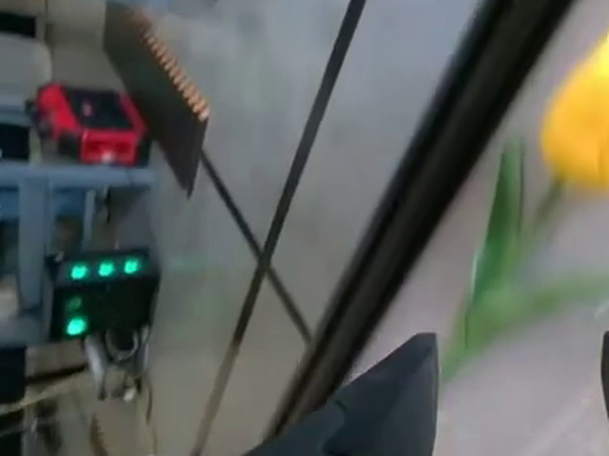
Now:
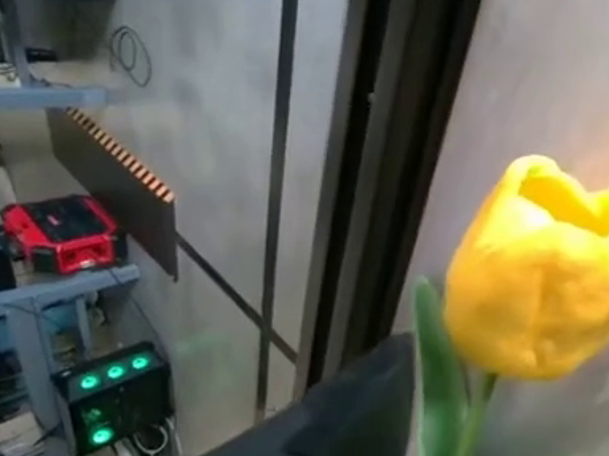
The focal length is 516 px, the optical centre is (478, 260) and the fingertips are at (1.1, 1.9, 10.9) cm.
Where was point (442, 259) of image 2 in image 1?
[542, 110]
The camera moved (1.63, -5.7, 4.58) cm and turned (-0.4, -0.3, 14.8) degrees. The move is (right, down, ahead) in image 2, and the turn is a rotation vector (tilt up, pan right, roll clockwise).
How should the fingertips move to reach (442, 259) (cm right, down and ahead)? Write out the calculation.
Match in image 1: (542, 110)
Lens distortion: small
Corrected for the turn = (542, 110) rotated by (0.4, 0.3, -14.8) degrees = (504, 94)
Disparity in y = 94 - 259 = -165 px
Pixels from centre = 94 - 260 = -166 px
Depth = (focal length · move down - pixels from centre · move ahead) / disparity = (516 · (-5.7) - (-166) · 4.58) / (-165) = (-2941.2 - (-760.28)) / (-165) = -2180.92 / (-165) = 13.2 cm
Right of the camera = (x - centre x) · depth / focal length = (442 - 478) · 13.2 / 516 = -0.9 cm
Down from the camera = (y - centre y) · depth / focal length = (259 - 260) · 13.2 / 516 = 0.0 cm
Offset = (right, down, depth) - fingertips = (-0.9, 0.0, 13.2) - (1.1, 1.9, 10.9) = (-2.0, -1.9, 2.3) cm
Is that point where the fingertips would close? no
